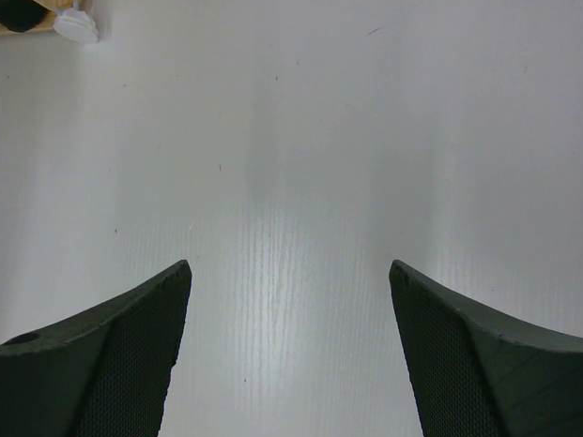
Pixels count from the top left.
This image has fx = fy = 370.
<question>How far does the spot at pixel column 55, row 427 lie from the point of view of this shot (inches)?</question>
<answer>~2.7in</answer>
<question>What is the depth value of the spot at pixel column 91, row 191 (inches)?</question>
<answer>~13.8in</answer>
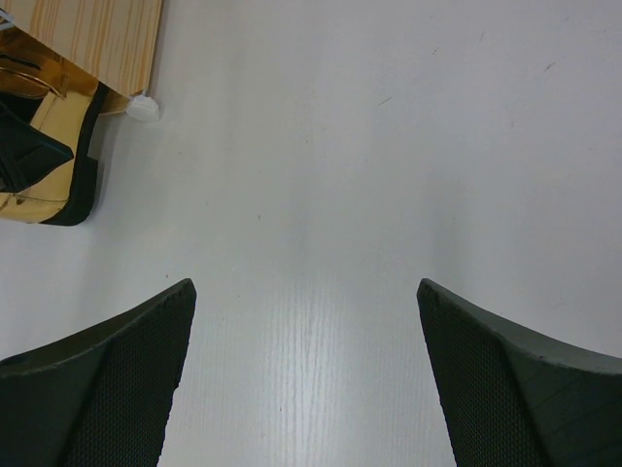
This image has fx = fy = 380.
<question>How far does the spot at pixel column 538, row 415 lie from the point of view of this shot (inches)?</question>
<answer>~2.8in</answer>
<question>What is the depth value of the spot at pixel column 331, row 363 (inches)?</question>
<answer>~12.7in</answer>
